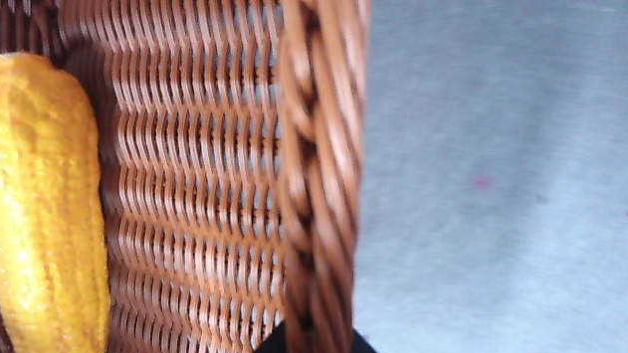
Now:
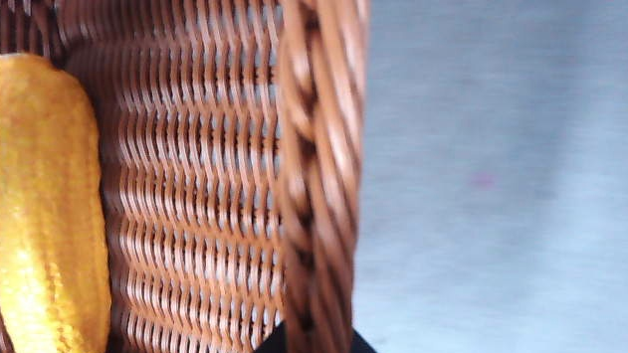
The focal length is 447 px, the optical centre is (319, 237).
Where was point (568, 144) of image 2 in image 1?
[565, 149]
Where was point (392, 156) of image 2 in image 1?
[391, 152]
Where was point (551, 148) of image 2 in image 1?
[549, 152]
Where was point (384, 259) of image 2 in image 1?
[378, 255]
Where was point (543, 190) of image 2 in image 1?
[539, 193]
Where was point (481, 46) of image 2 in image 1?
[487, 45]
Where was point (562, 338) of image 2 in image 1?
[547, 338]
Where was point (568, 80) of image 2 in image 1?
[570, 86]
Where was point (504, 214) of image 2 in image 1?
[499, 215]
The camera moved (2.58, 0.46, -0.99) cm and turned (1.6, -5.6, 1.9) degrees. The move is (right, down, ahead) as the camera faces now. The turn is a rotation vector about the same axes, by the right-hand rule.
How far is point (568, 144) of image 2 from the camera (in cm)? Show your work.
In image 1: (565, 149)
Lens distortion: small
Without the rotation = (565, 149) rotated by (-1.6, 5.6, -1.9) degrees = (621, 148)
Disparity in x = 621 - 568 = 53 px
Pixels from centre = 621 - 319 = 302 px
Depth = (focal length × move right - pixels from centre × move ahead) / disparity = (447 × 2.58 - 302 × (-0.99)) / 53 = (1153.26 - (-298.98)) / 53 = 1452.24 / 53 = 27.4 cm
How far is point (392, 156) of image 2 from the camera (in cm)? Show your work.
In image 1: (391, 152)
Lens distortion: small
Without the rotation = (391, 152) rotated by (-1.6, 5.6, -1.9) degrees = (433, 160)
Disparity in x = 433 - 392 = 41 px
Pixels from centre = 433 - 319 = 114 px
Depth = (focal length × move right - pixels from centre × move ahead) / disparity = (447 × 2.58 - 114 × (-0.99)) / 41 = (1153.26 - (-112.86)) / 41 = 1266.12 / 41 = 30.9 cm
